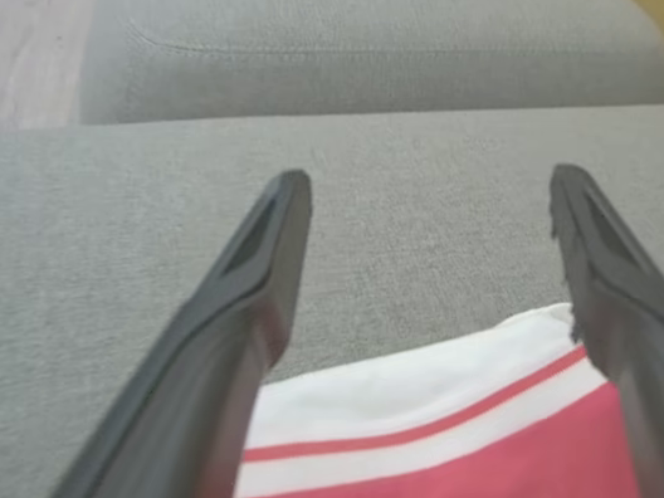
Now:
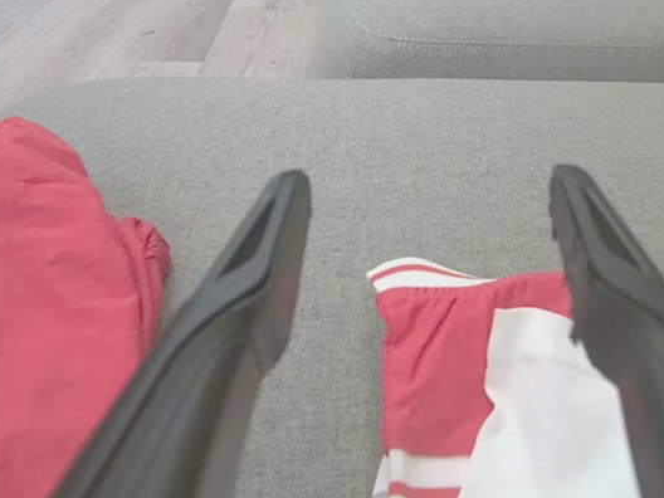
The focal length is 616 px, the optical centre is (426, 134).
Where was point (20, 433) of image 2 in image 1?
out of view
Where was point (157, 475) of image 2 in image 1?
on the gripper
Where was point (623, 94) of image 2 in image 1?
[483, 146]
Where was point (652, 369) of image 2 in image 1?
on the gripper
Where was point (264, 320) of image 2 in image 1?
on the gripper
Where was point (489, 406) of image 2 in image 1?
out of view
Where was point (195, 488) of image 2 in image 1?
on the gripper
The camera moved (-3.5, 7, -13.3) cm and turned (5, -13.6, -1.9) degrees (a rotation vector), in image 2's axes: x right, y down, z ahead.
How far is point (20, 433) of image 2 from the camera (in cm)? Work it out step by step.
Same point in image 1: out of view, so can't triangulate
Depth ≈ 18.6 cm
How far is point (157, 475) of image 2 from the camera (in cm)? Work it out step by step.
Same point in image 1: it moves with the camera, so can't triangulate
Depth ≈ 5.6 cm
